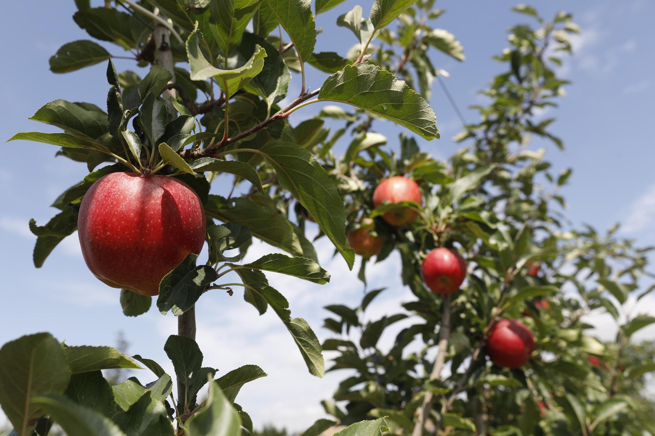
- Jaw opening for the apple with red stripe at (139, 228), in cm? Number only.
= 7.8
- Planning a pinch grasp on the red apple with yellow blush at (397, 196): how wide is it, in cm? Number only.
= 6.8
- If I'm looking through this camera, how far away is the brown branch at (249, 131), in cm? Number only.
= 42.7
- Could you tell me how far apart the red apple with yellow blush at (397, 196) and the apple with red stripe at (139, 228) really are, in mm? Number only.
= 512
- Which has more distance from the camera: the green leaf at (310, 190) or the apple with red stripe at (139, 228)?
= green leaf
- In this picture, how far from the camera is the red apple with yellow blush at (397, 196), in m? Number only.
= 0.845
